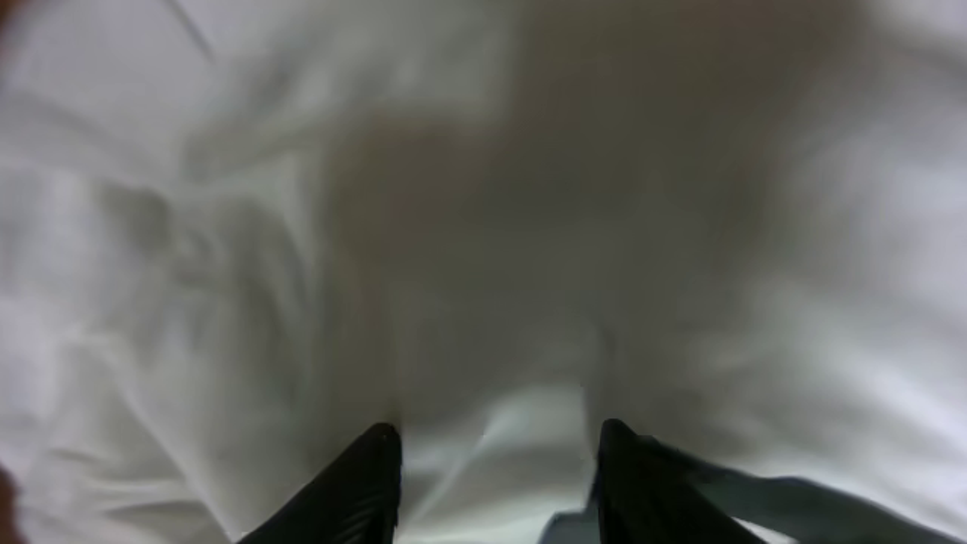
**Question:** Tell me if the tool tip is pointed at the fabric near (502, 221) with no more than 2 centimeters of miss. Answer in JSON.
**Answer:** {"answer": false}

**Question:** Depth reading at the fabric (cm)? A rough figure will do. Answer in JSON.
**Answer:** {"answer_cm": 9}

